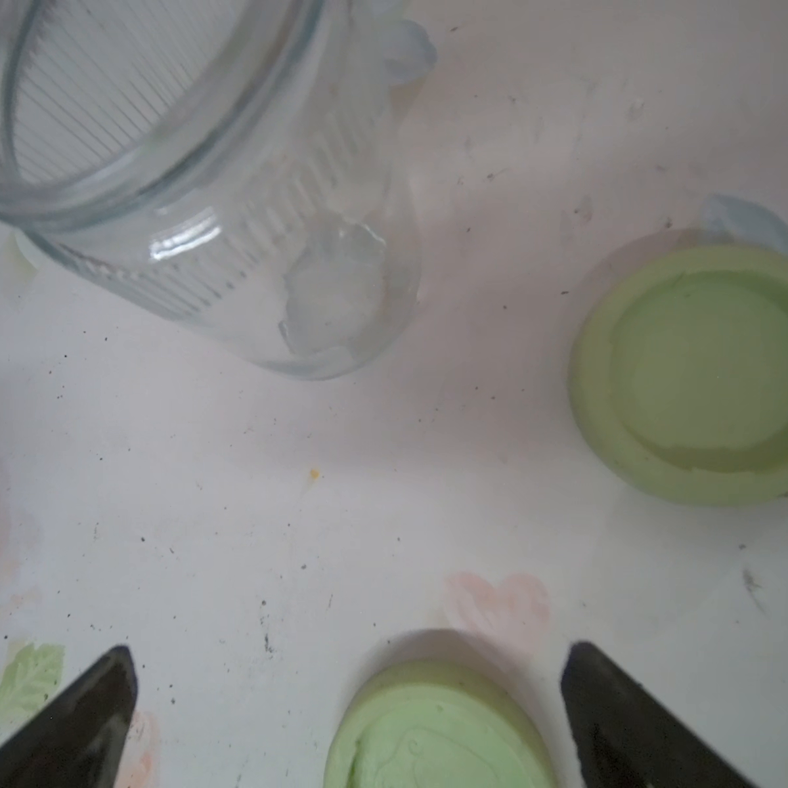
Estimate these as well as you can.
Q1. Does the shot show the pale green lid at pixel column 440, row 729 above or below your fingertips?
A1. below

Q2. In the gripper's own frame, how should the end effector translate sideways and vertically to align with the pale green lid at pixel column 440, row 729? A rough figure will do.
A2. 0.03 metres to the right, 0.07 metres down

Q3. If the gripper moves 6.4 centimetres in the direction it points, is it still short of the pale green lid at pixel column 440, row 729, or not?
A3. no

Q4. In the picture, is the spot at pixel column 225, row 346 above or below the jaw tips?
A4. above

